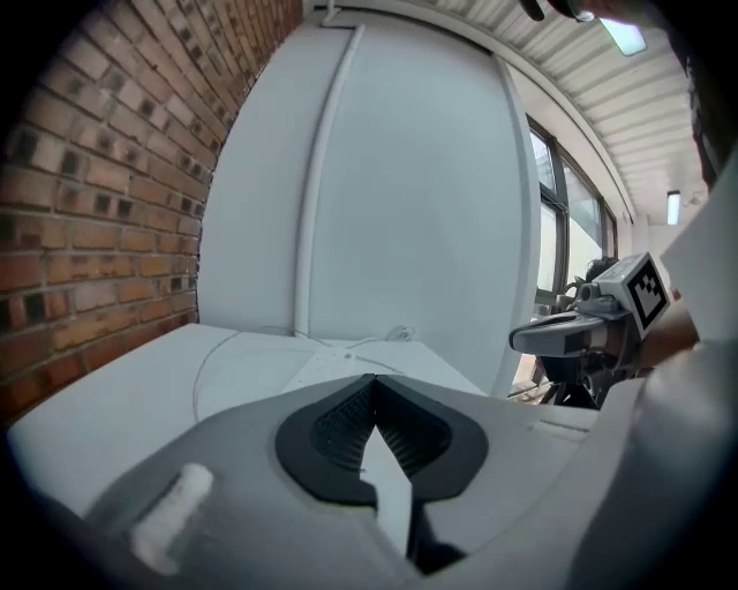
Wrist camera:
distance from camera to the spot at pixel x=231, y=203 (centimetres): 45.0
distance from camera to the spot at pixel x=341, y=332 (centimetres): 56.1
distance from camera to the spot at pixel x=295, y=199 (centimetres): 48.2
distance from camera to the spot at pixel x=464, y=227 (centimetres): 58.1
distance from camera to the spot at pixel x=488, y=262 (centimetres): 61.6
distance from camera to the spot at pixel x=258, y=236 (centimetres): 48.0
